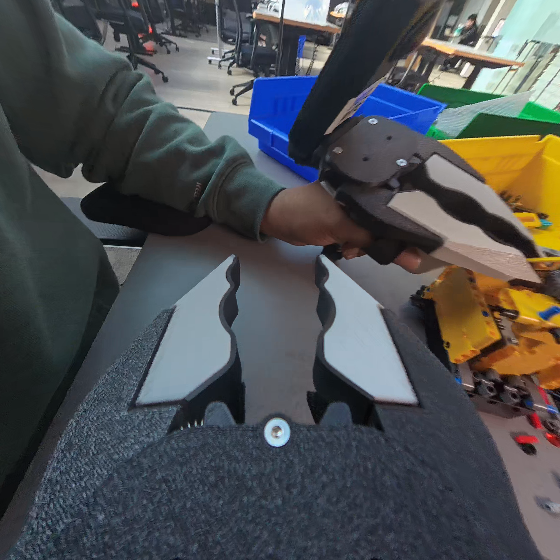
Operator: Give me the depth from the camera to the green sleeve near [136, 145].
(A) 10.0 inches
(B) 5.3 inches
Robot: (A) 10.0 inches
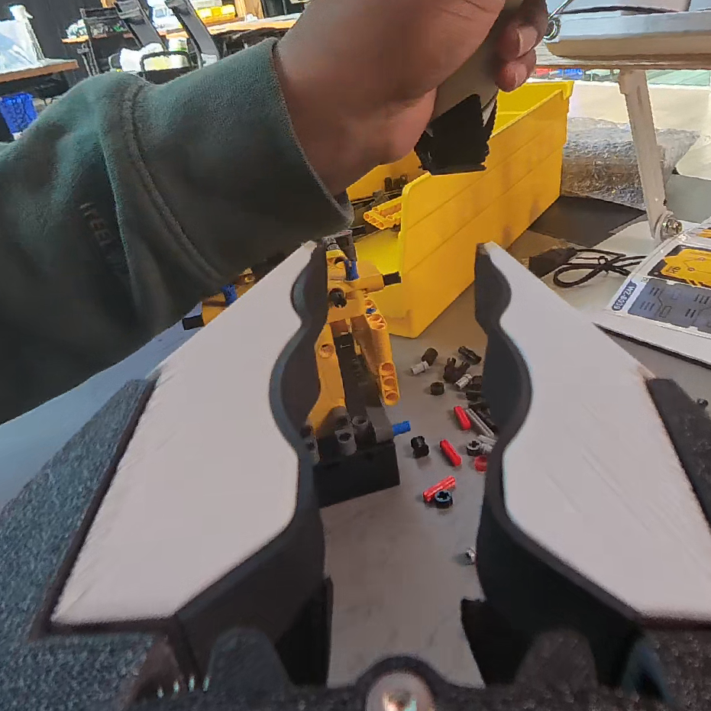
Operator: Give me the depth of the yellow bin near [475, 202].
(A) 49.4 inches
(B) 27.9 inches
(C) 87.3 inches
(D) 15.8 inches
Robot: (D) 15.8 inches
